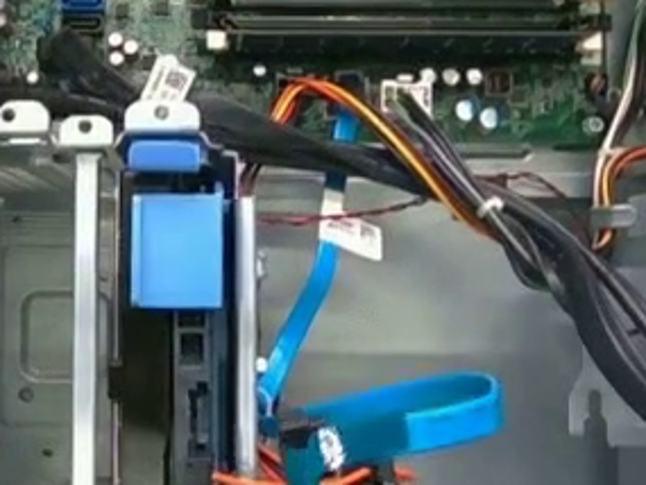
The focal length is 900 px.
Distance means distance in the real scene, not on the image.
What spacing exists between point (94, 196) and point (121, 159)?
0.013 m

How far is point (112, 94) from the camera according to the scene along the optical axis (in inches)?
11.22

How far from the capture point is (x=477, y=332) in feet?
1.241

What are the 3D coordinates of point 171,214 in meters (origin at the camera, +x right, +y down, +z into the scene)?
(-0.035, -0.007, 0.206)

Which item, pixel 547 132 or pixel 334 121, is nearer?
pixel 334 121

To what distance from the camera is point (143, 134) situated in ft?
0.678

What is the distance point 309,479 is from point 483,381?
0.048 metres

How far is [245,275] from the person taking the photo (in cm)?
21.9

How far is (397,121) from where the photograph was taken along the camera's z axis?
0.317 m

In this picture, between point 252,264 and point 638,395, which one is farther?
point 638,395

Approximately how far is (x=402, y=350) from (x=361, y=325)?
19 millimetres

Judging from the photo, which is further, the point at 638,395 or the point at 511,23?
the point at 511,23

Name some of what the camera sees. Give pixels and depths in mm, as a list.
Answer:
- disk (175, 250): 206 mm

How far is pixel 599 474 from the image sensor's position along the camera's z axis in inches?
15.02

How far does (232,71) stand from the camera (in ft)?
1.138

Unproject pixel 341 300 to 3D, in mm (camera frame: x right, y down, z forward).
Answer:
(7, 23, 372)

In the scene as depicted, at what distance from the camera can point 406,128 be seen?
31.4 cm

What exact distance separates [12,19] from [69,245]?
0.092 meters
